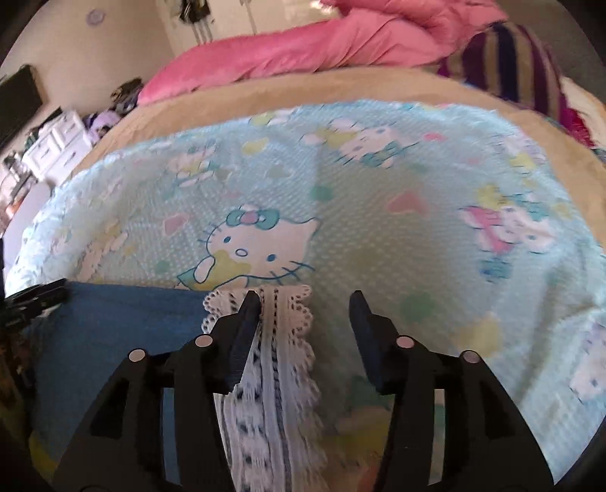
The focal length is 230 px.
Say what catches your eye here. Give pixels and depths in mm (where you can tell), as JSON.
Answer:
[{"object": "lace hem", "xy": [280, 341]}, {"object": "pants", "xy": [121, 333], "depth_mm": 137}, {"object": "cartoon-cat sheet", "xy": [379, 212], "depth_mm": 170}]

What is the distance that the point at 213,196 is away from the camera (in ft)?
0.743

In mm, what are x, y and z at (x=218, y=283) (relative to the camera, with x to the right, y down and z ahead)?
(-61, 30, 161)

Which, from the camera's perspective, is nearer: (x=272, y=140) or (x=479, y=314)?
(x=479, y=314)

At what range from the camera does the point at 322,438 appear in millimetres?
88

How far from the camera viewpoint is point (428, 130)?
0.230 metres

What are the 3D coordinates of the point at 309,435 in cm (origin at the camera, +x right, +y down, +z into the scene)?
(0.3, 9.3, 8.4)

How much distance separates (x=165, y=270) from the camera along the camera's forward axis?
0.179m

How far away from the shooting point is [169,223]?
0.709 ft

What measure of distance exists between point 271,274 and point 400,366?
0.107 meters

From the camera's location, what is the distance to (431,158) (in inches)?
7.80

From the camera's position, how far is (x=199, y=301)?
144 mm

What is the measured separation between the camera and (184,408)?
45 millimetres

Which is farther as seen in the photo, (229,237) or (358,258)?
(229,237)

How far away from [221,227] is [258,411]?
0.492ft

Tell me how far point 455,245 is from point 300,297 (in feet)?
0.372

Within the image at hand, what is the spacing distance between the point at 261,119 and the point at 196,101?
1.378 feet
